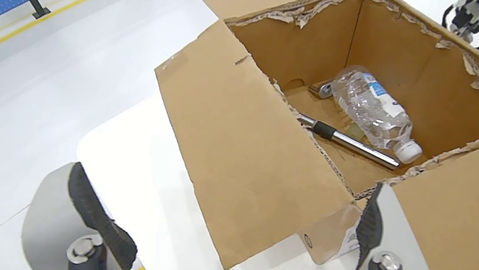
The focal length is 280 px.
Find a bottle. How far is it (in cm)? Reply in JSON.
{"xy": [359, 95], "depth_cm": 42.9}
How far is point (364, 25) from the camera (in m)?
0.432
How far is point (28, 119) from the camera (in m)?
1.490
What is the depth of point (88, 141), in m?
0.486
